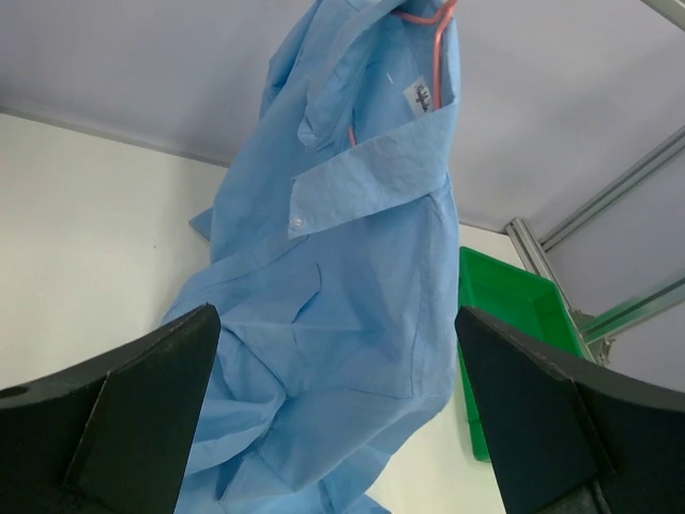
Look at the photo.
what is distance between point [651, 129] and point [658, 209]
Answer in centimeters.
16.3 centimeters
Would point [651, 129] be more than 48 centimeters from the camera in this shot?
yes
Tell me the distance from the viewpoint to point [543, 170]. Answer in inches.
33.7 inches
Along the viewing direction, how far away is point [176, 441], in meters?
0.111 meters
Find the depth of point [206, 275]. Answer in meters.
0.478 meters
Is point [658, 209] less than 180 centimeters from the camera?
yes
